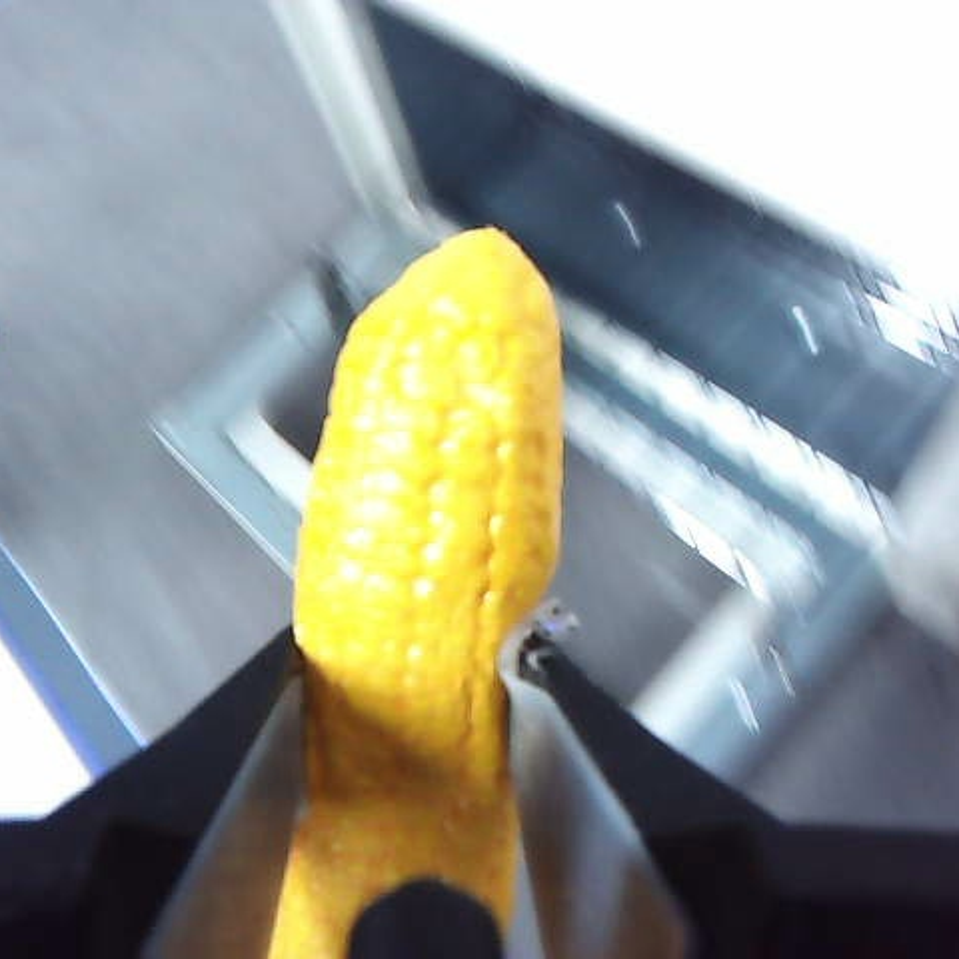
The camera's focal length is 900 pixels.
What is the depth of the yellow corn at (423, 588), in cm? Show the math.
True span ≈ 8.6 cm
Opposite edges: (388, 891), (465, 232)
Apparent span = sqrt((465 - 388)^2 + (891 - 232)^2) = 663 px
Depth = focal length * true span / apparent span = 900 * 8.6 / 663 = 11.7 cm
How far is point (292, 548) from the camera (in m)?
0.45
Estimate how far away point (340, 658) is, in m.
0.11
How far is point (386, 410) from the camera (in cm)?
11.2
